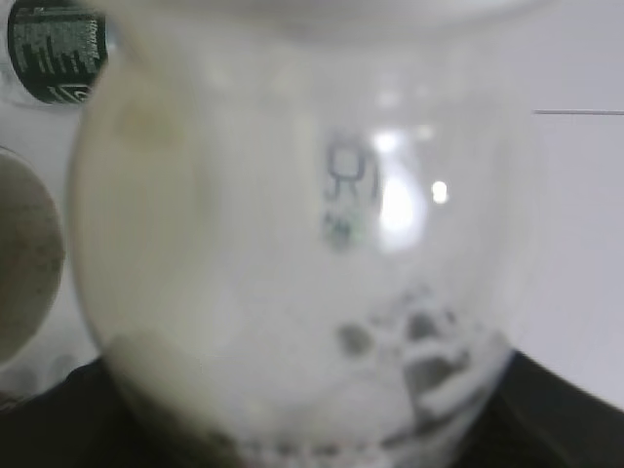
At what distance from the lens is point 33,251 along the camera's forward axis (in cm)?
19.0

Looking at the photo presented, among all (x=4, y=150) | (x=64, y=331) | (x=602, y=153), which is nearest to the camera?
(x=4, y=150)

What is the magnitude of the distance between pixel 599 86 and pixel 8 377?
1.391ft

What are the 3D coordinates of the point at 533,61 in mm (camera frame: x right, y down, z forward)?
(166, -117, 365)

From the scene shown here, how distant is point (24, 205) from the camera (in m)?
0.184

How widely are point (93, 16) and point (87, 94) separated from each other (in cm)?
4.0

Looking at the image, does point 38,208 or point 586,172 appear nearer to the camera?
point 38,208

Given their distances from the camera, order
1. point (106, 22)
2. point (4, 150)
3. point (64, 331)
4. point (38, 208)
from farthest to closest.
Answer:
point (64, 331), point (106, 22), point (38, 208), point (4, 150)

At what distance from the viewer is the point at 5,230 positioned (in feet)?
0.620

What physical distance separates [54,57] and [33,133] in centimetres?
7.0

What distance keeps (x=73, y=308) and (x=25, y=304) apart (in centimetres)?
14.6

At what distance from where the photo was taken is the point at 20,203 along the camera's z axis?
183mm

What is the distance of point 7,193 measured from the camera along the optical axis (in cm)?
18.0

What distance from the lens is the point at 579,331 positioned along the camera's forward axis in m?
0.341

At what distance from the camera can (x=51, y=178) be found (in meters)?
0.300

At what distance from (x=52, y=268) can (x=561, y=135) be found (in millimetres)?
338

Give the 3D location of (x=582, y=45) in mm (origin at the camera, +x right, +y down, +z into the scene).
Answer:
(199, -127, 358)

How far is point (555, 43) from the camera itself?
36.3 cm

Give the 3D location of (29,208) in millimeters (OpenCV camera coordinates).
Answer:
(-109, -3, 184)

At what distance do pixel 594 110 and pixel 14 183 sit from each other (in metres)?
0.364

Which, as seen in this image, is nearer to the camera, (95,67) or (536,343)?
(95,67)

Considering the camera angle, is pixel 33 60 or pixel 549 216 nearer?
pixel 33 60

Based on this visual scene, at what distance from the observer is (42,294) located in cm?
18.5
